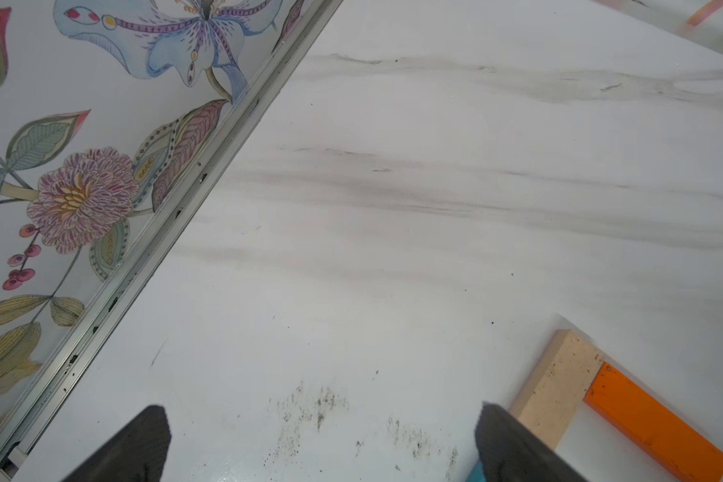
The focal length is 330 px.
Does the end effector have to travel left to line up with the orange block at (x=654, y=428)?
no

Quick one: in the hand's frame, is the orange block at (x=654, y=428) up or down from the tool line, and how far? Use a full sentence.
The up/down move of the end effector in its own frame that lines it up with the orange block at (x=654, y=428) is 11.9 cm down.

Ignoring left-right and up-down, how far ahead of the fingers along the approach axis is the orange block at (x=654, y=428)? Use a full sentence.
The remaining forward travel before the fingers are even with the orange block at (x=654, y=428) is 8.1 cm.

